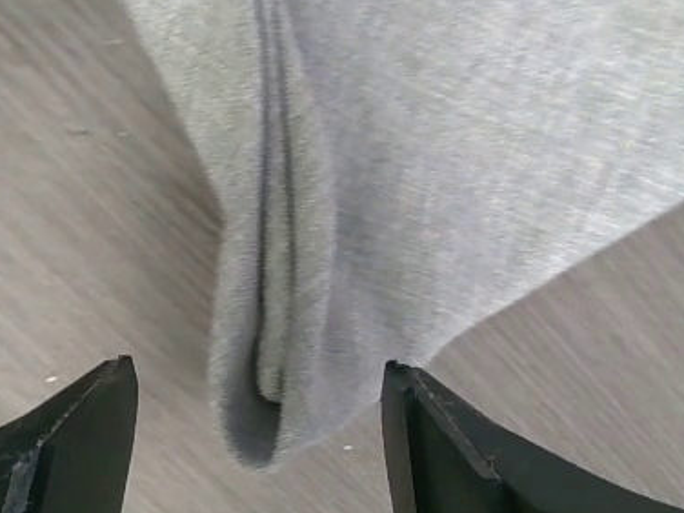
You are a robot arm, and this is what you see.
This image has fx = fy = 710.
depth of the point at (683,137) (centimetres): 22.2
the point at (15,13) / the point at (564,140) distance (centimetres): 15.8
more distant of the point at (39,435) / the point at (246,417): point at (246,417)
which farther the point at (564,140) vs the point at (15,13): point at (564,140)
